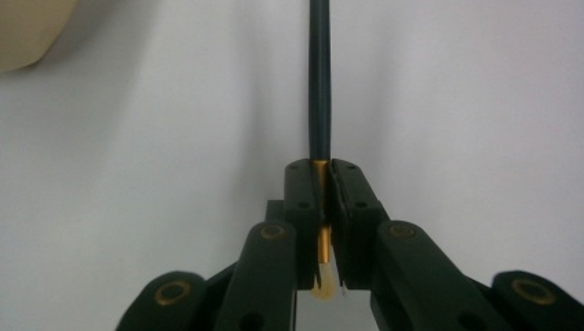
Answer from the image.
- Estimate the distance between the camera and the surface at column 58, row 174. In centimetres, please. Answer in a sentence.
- The camera is 11.2 cm from the surface at column 58, row 174.
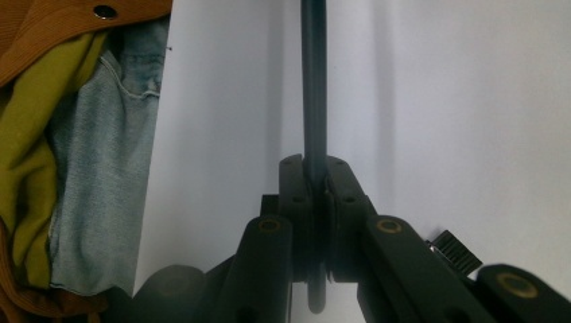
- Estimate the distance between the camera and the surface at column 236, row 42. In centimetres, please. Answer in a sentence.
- The camera is 15.9 cm from the surface at column 236, row 42.
